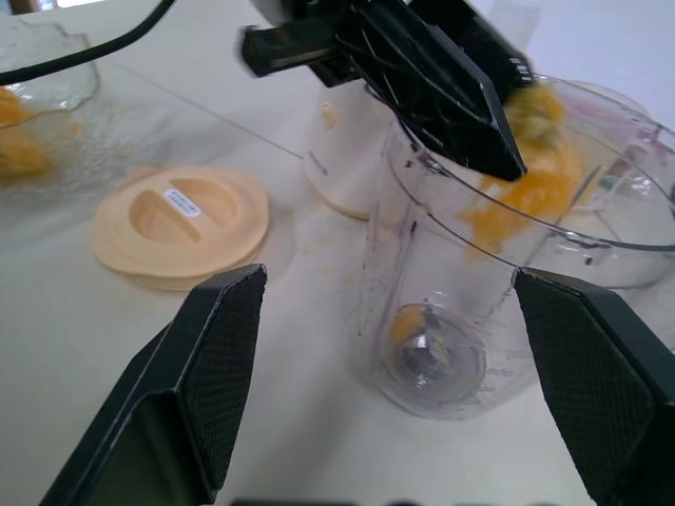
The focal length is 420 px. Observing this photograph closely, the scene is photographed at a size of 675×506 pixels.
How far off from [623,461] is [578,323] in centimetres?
2.2

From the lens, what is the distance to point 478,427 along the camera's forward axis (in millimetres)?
265

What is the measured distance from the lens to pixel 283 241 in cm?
35.2

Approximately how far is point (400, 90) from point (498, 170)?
0.120ft

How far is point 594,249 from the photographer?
0.126 metres

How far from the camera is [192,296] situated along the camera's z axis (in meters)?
0.073

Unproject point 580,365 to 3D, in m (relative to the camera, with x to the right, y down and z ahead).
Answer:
(0.043, 0.019, 0.073)

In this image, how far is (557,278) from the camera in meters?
0.088

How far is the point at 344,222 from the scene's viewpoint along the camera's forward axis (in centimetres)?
38.3

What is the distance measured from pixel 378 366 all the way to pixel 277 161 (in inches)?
9.80

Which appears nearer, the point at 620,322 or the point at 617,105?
the point at 620,322

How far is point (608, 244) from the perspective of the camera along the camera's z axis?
0.405ft

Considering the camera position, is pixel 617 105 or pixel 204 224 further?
pixel 204 224

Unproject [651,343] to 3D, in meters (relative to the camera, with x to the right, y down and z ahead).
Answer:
(0.048, 0.013, 0.063)

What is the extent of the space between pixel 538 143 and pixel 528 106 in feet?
0.050

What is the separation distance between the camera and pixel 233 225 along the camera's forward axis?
0.332 meters

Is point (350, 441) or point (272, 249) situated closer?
point (350, 441)

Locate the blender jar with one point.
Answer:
(465, 316)
